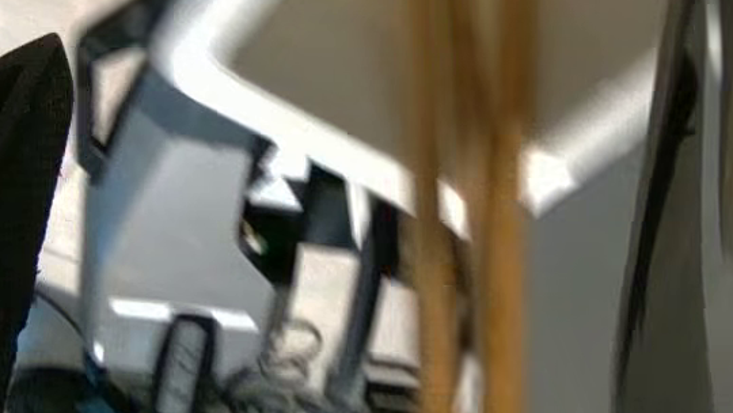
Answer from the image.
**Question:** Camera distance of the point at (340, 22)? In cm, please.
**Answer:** 17.1 cm, roughly.

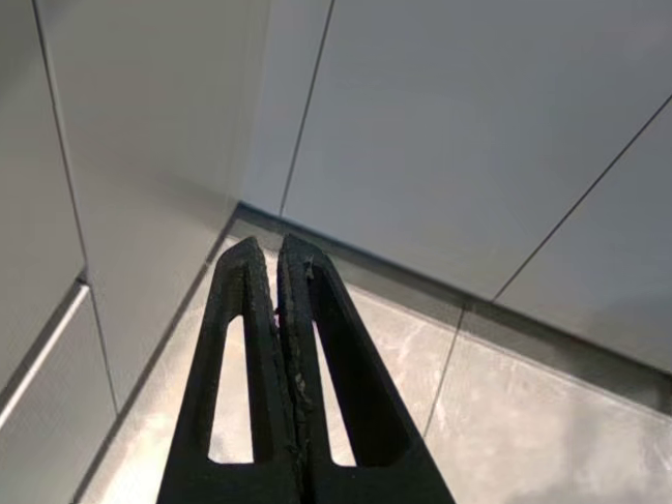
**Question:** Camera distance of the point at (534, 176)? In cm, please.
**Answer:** 77.5 cm, roughly.

